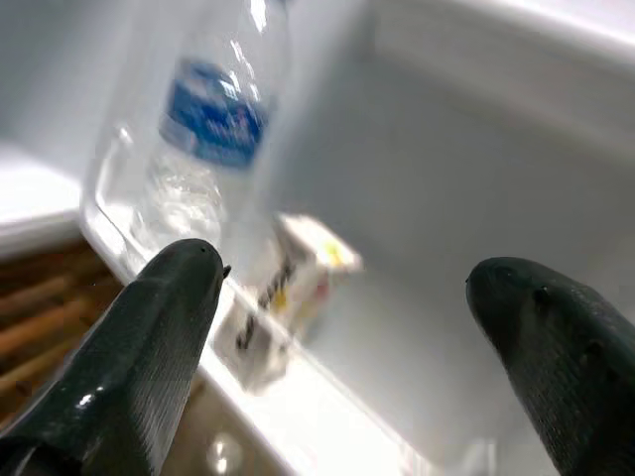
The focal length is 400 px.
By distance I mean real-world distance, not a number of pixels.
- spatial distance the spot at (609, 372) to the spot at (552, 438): 21 millimeters.
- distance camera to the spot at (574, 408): 68 millimeters.
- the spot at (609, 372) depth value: 61 millimeters.
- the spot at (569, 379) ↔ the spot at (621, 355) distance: 12 millimeters.
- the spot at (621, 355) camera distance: 60 millimeters.
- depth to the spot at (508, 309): 85 millimeters.
